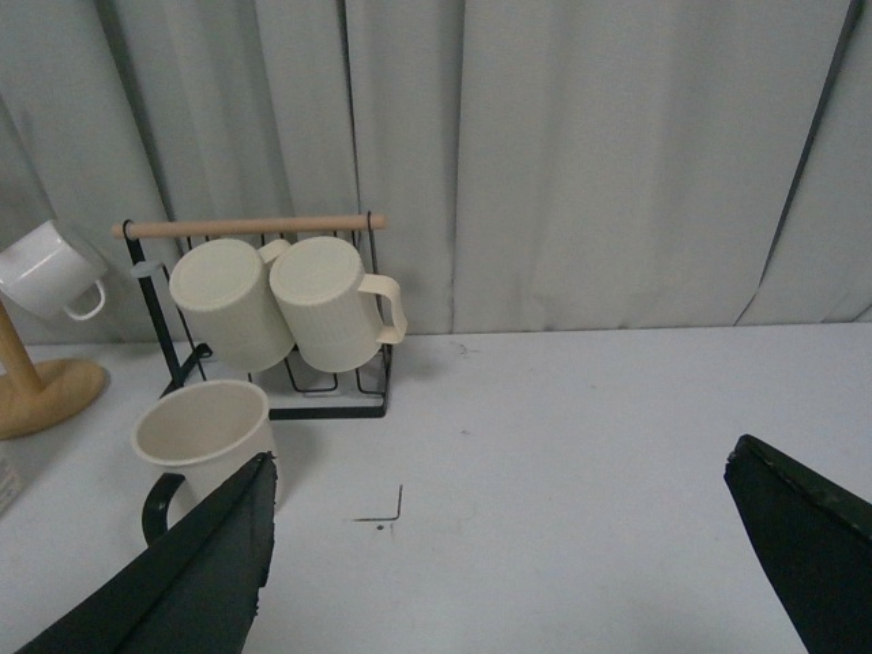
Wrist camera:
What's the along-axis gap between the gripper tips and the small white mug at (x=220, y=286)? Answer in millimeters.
311
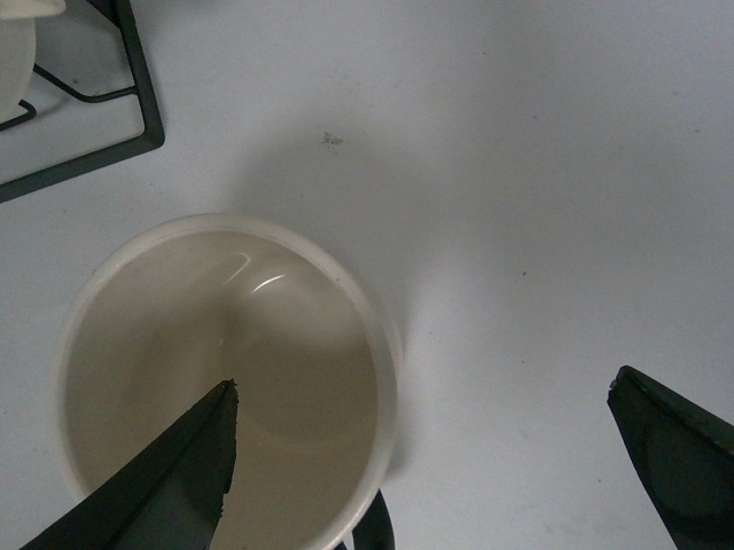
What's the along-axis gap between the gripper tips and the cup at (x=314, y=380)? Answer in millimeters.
78
